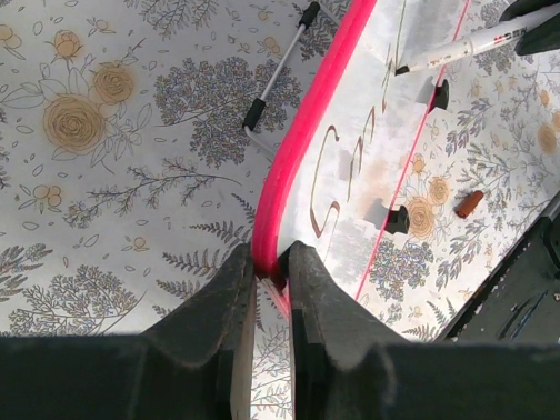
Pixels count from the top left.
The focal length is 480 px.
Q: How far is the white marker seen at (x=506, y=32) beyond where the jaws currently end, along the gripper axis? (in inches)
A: 4.4
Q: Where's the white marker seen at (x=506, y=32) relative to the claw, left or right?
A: right
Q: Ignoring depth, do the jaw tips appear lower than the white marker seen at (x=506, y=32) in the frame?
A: yes
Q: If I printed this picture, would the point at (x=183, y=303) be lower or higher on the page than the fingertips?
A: lower
